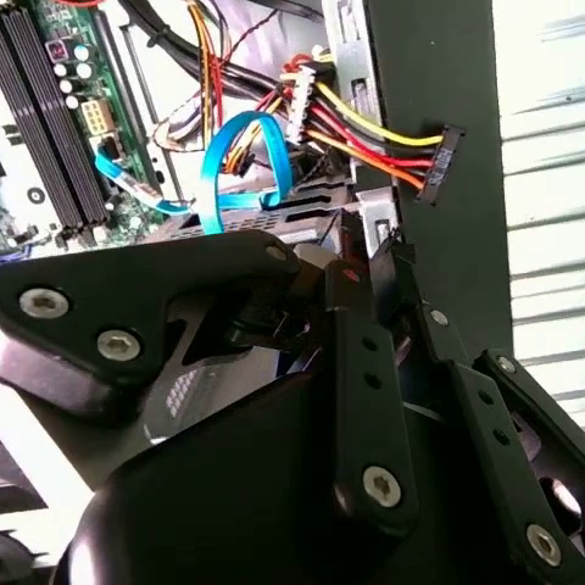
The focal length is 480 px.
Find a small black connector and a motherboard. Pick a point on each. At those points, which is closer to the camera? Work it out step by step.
Small black connector: at (451, 133), depth ≈ 14.5 cm
Motherboard: at (34, 102), depth ≈ 30.0 cm
Depths: 14.5 < 30.0
Closer: small black connector
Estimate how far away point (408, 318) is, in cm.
12.6
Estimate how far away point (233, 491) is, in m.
0.06
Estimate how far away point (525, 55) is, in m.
0.30
